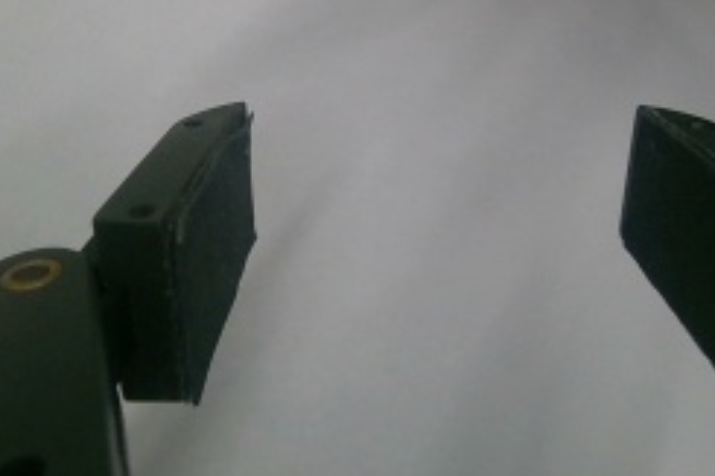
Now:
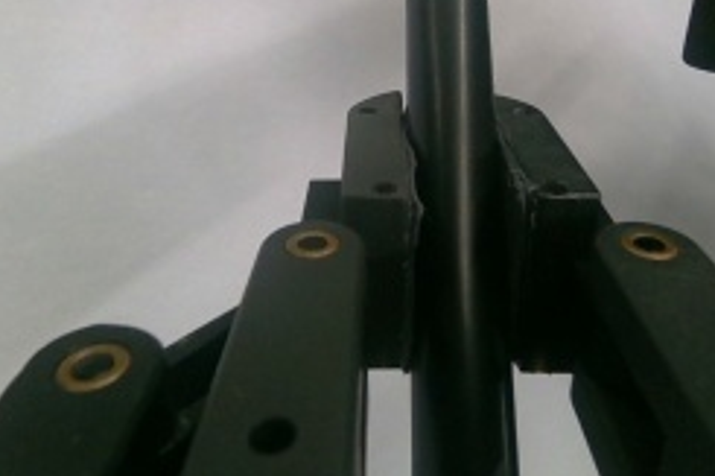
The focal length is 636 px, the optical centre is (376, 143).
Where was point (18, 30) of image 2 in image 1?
out of view
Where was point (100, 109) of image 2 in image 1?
out of view
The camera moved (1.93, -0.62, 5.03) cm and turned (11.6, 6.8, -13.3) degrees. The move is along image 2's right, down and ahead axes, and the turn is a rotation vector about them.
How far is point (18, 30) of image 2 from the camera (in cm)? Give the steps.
Same point in image 1: out of view, so can't triangulate
Depth by eye ≈ 14.3 cm
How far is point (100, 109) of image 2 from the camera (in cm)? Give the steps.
Same point in image 1: out of view, so can't triangulate
Depth by eye ≈ 14.5 cm
